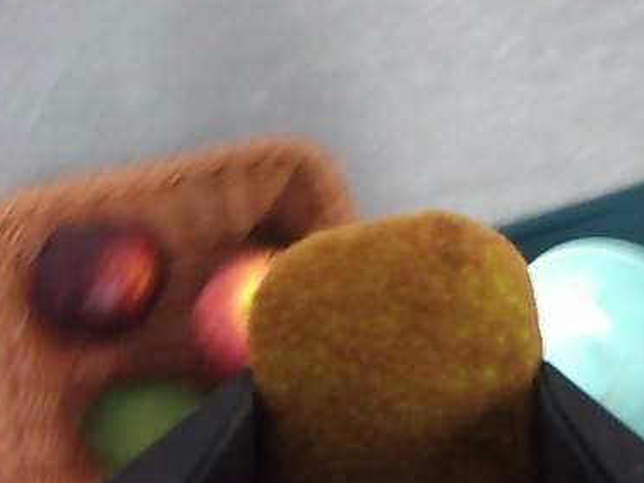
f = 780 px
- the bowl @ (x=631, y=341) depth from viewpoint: 45.0 cm
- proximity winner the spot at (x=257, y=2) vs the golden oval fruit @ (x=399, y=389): the golden oval fruit @ (x=399, y=389)
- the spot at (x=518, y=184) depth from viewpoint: 50.7 cm
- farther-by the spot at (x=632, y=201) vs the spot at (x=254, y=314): 38.4 cm
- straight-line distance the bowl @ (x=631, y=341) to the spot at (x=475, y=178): 14.2 cm
